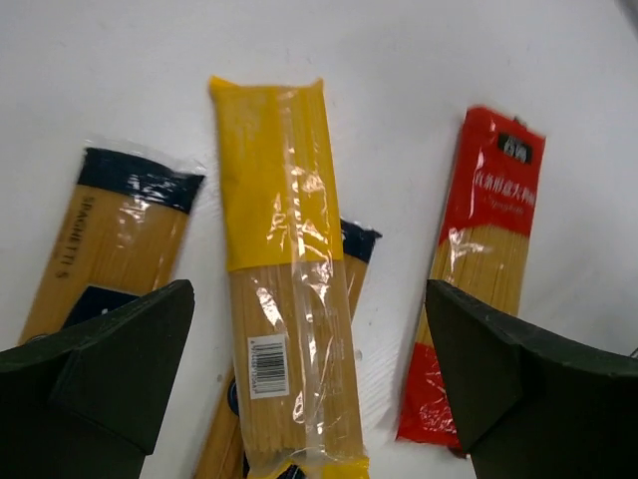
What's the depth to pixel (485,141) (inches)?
13.1 in
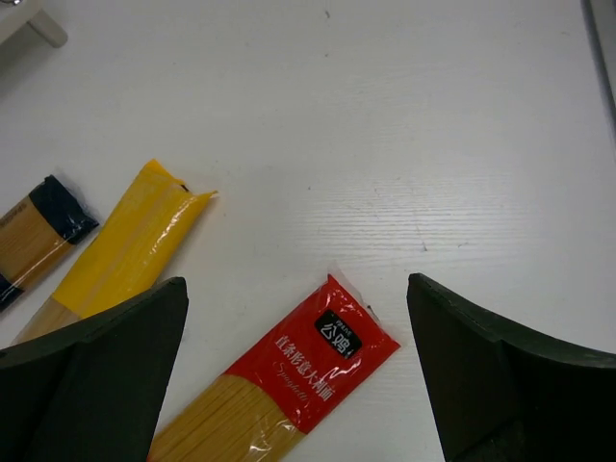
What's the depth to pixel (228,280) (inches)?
14.2 in
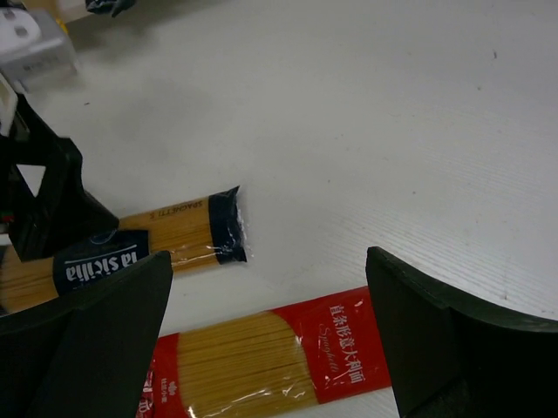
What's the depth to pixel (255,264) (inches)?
13.6 in
